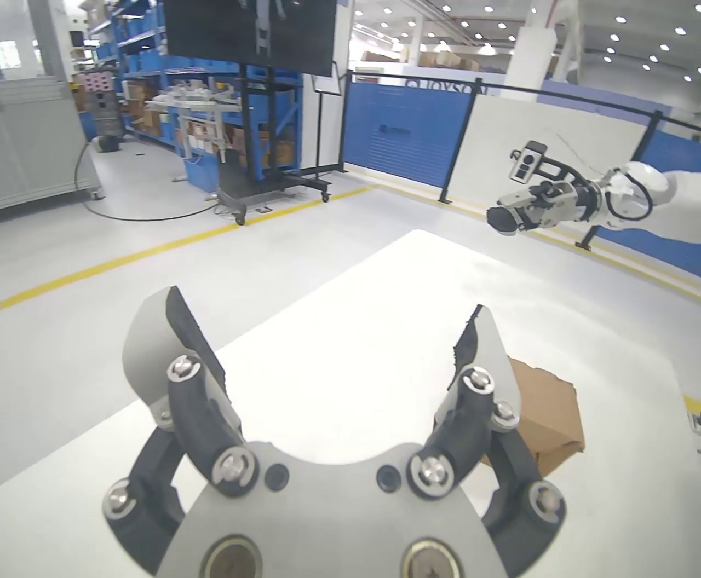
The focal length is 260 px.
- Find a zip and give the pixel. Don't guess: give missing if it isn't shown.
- missing
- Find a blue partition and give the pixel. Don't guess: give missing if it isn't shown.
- <404, 131>
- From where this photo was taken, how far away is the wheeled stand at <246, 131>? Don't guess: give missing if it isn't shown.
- 2.08 m
